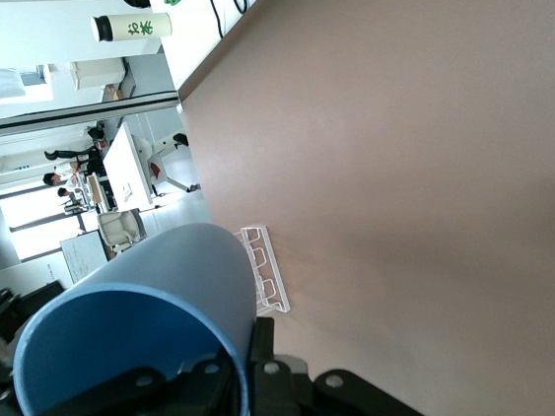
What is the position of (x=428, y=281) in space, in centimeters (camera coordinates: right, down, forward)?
(22.0, 10.7, 55.6)

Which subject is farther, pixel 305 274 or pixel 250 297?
pixel 305 274

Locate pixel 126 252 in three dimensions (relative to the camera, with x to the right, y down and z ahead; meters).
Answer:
(-0.058, 0.017, 0.147)

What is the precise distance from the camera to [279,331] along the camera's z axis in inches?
43.19

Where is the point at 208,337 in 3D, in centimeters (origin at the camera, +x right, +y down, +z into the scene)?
(-3.4, 6.4, 18.9)

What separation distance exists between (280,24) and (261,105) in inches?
7.11

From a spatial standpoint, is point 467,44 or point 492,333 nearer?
point 467,44

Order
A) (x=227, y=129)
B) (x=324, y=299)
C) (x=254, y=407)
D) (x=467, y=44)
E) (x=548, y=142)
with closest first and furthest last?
1. (x=254, y=407)
2. (x=548, y=142)
3. (x=467, y=44)
4. (x=324, y=299)
5. (x=227, y=129)

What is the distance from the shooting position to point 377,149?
0.565 metres

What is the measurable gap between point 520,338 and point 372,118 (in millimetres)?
342

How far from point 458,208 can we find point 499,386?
9.79 inches

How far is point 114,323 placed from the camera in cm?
16.9

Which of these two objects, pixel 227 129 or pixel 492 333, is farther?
pixel 227 129

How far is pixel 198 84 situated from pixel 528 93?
867mm

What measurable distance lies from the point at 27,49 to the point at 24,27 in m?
0.255

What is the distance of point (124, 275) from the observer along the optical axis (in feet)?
0.394

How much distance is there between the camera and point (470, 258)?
0.485m

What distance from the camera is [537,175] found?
0.386 meters

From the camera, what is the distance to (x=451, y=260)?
1.671ft

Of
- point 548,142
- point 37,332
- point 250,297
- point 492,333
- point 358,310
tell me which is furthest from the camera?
point 358,310

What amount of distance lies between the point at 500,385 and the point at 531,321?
122mm

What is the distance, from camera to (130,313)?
0.581 feet

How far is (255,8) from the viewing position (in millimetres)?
718
